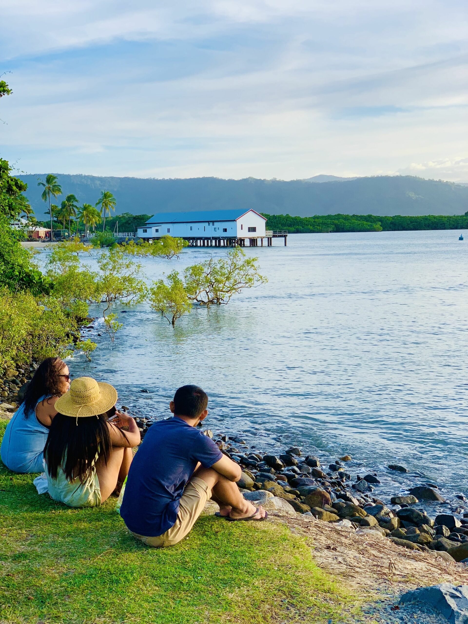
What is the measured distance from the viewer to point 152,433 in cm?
429

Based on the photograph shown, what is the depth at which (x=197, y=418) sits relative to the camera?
4.38 meters

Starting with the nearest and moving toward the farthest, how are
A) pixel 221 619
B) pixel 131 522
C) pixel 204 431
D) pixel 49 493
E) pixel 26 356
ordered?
pixel 221 619 → pixel 131 522 → pixel 49 493 → pixel 204 431 → pixel 26 356

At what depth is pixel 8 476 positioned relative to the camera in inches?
234

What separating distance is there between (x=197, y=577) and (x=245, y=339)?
19.0 meters

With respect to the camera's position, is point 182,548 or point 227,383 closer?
point 182,548

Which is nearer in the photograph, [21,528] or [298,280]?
[21,528]

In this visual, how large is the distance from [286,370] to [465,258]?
6599 centimetres

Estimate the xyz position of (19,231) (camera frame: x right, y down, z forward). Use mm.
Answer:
(-7985, -2985, 20891)

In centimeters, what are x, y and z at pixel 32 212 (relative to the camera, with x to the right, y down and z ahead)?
(-1973, -978, 5506)

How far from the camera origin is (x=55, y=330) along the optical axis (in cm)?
1546

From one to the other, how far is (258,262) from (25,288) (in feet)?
178

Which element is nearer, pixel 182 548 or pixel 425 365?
pixel 182 548

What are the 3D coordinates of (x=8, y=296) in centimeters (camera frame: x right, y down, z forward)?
(-648, -44, 1614)

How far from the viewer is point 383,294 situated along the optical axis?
3953 centimetres

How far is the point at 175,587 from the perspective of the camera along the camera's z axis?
12.8 ft

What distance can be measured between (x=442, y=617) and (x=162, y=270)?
56.1 meters

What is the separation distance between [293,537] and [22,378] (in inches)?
469

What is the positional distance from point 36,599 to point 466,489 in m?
7.23

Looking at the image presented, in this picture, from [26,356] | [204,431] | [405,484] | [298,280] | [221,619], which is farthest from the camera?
[298,280]

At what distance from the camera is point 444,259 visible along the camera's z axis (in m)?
74.2

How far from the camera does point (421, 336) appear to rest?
23094mm

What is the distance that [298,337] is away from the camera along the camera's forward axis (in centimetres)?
2331
